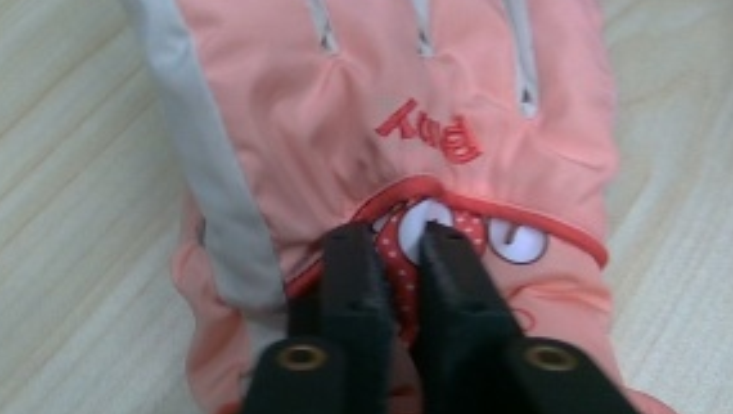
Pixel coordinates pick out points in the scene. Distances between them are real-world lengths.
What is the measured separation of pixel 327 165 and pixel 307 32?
27 mm

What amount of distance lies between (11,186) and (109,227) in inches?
1.19

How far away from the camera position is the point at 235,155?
0.323 ft

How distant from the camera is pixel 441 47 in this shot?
0.12 m

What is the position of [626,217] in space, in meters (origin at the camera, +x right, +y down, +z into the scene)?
(0.061, 0.003, 0.134)

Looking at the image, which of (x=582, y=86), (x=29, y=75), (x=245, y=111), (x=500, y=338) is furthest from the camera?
(x=29, y=75)

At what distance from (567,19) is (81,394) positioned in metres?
0.14

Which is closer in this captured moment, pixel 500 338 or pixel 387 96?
pixel 500 338

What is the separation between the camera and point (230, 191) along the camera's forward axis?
100 millimetres

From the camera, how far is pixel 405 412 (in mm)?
87

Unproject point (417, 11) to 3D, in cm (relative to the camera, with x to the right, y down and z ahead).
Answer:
(1.1, -4.3, 12.7)

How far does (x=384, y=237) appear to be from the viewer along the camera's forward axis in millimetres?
105

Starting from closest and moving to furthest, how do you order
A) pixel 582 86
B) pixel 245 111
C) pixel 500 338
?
pixel 500 338 < pixel 245 111 < pixel 582 86

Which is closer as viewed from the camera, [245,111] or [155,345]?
[245,111]

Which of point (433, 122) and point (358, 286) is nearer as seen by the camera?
point (358, 286)

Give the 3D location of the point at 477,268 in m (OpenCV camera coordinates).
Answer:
(0.017, 0.010, 0.088)

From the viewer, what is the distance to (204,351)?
108 millimetres

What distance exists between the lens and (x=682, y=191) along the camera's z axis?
0.448 feet

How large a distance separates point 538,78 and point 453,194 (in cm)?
3.5

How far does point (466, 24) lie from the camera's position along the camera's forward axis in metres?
0.12

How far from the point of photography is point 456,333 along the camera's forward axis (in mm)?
77
